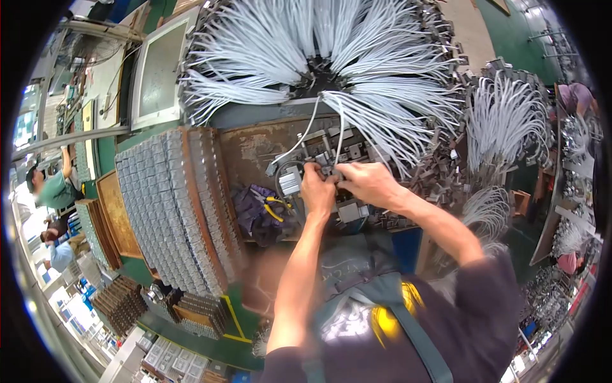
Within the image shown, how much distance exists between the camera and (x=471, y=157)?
1.851 feet

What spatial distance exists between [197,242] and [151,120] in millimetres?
631

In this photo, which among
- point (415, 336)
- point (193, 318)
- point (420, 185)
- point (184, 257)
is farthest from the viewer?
point (193, 318)

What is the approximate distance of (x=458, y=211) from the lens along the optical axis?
615mm

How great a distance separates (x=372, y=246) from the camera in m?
0.430

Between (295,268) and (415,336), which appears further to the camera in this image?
(295,268)

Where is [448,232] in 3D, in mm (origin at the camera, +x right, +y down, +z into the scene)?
(281, 87, 322)

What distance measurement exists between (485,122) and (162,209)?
1.019 meters

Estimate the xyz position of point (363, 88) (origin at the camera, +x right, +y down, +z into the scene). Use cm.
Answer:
(14.3, -27.2, 46.9)

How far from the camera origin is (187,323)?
1501mm

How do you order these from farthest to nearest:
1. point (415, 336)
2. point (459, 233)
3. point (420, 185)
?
point (420, 185), point (459, 233), point (415, 336)

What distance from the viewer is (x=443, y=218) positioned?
1.079 ft

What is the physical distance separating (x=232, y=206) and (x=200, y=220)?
0.171 m

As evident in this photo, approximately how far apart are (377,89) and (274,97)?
0.282m

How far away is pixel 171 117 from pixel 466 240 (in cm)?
97.8

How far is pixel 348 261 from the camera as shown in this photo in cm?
41.1

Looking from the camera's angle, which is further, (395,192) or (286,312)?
(395,192)

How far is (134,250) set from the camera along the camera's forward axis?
75.0 centimetres

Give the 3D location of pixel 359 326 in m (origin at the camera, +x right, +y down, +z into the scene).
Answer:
(0.078, 0.220, 0.253)

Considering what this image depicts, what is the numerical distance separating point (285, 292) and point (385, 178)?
0.977 ft

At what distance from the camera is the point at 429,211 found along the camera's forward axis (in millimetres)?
340

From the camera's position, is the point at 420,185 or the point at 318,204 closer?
the point at 318,204

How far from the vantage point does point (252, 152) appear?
59.8cm
